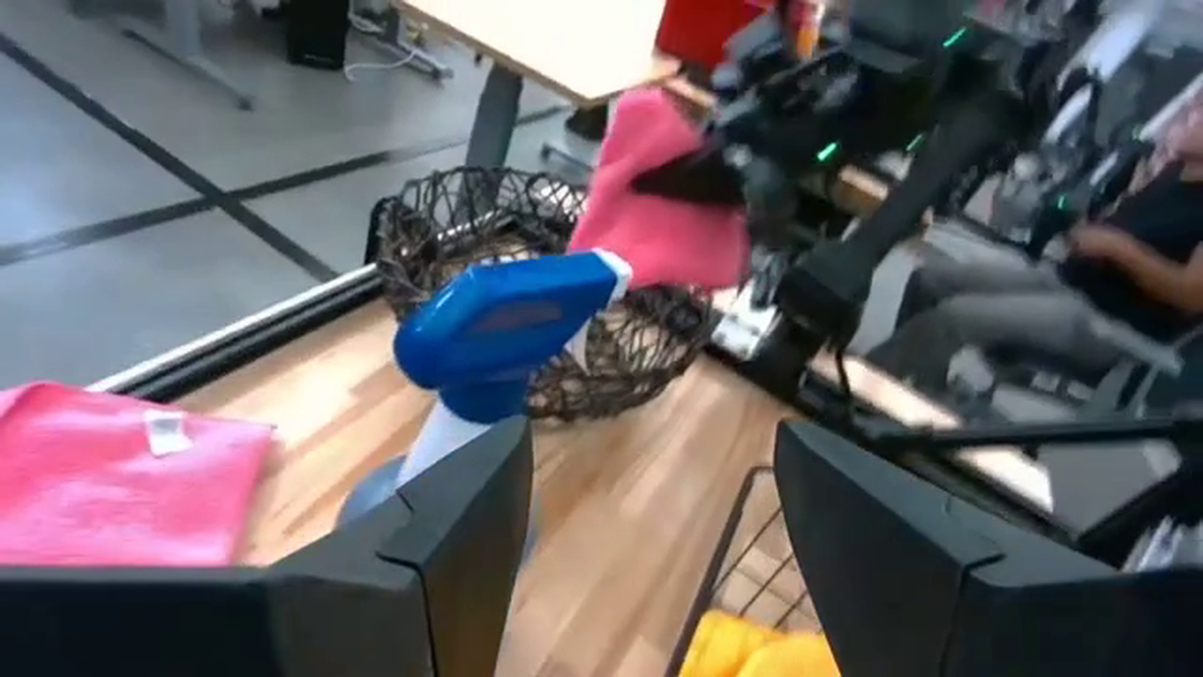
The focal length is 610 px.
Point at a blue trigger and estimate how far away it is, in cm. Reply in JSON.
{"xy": [495, 326], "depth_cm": 20.9}
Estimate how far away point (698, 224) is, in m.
0.39
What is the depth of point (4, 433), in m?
0.35
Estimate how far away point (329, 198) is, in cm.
228.6
